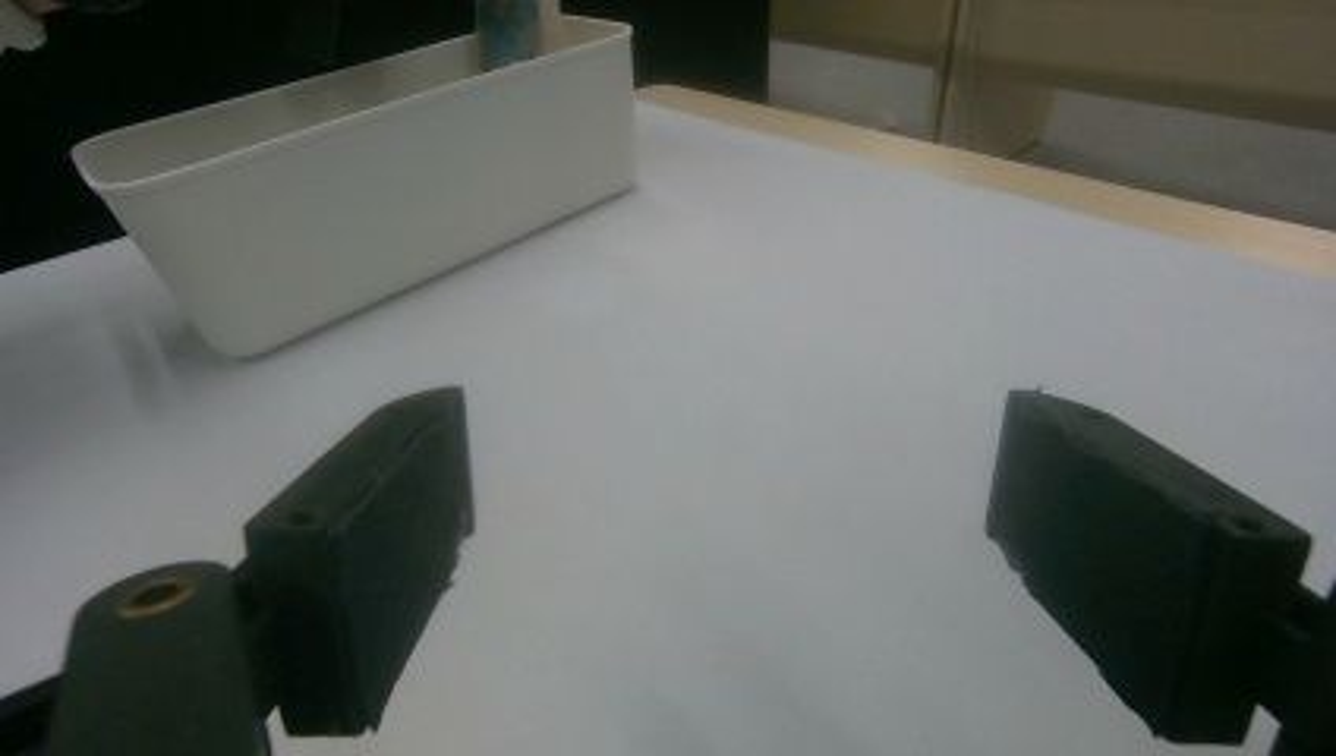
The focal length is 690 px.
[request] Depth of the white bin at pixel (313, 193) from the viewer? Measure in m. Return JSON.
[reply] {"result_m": 0.314}
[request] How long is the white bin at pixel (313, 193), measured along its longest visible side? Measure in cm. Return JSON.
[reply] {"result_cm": 25.9}
